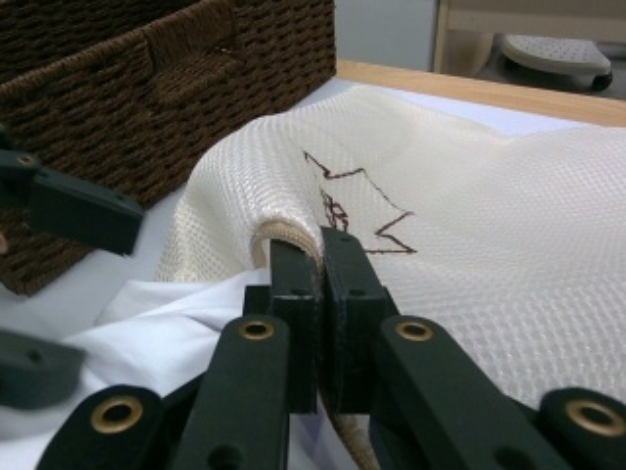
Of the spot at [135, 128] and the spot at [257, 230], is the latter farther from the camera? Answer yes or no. no
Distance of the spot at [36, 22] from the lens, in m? 0.421
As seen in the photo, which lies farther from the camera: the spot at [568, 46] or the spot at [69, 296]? spot at [568, 46]
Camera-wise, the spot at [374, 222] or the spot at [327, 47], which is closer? spot at [374, 222]
